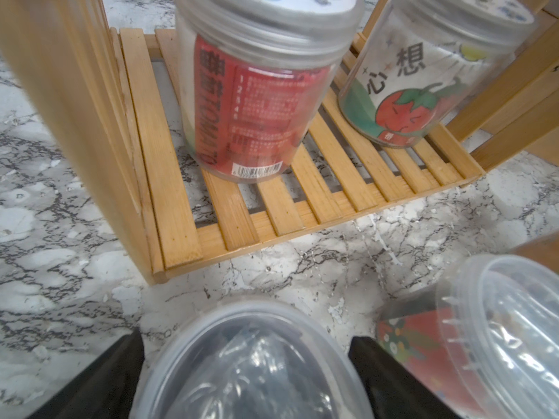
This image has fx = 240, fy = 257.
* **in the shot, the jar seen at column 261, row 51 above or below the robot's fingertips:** above
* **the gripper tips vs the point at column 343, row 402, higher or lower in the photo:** higher
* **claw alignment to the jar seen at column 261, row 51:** 0.6 cm right / 9.9 cm up
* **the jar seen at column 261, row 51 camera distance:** 8.6 cm
